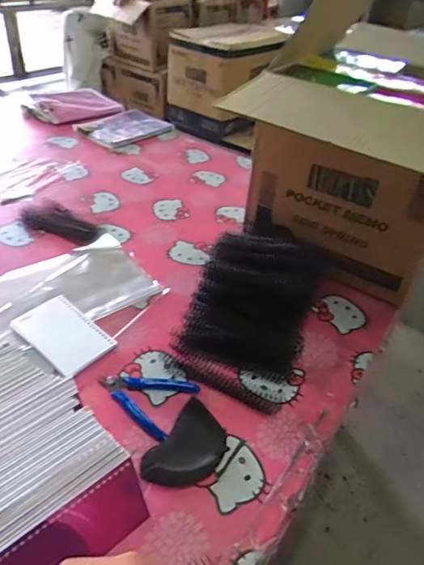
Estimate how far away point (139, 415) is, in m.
0.550
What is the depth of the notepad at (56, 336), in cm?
61.8
